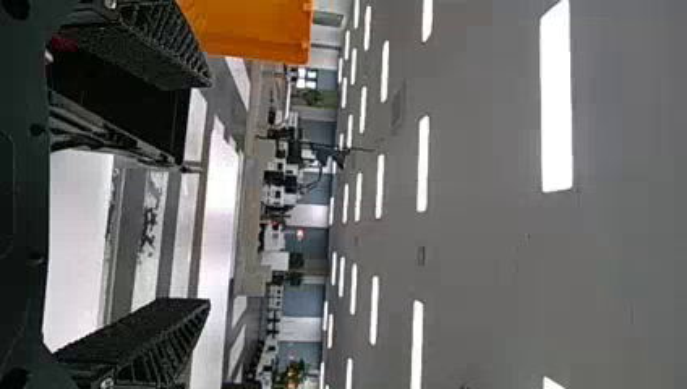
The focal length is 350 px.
As seen in the photo, which lies farther from the camera: the spot at (235, 240) or the spot at (529, 243)?
A: the spot at (529, 243) B: the spot at (235, 240)
B
Depth reading at the spot at (488, 276)?
A: 5.4 feet B: 3.0 feet C: 9.7 feet D: 1.6 feet
C
Find the depth of the spot at (457, 208).
A: 11.9 feet B: 24.7 feet C: 17.1 feet D: 8.2 feet
A
Can you tell how far the spot at (512, 229) is from the camera?
A: 8.7 feet B: 6.2 feet C: 17.4 feet D: 12.3 feet
A
Find the depth of the spot at (251, 75).
A: 21.6 feet B: 2.7 feet C: 10.9 feet D: 5.5 feet
A
Distance of the spot at (426, 112) relative to the spot at (529, 243)?
A: 3.5 feet B: 5.6 feet C: 14.3 feet D: 8.9 feet
D
What's the 3D distance the spot at (488, 276) to the spot at (457, 208)?
A: 6.2 feet B: 2.8 feet
B
Depth reading at the spot at (426, 112)?
A: 23.8 feet B: 36.3 feet C: 15.6 feet
C
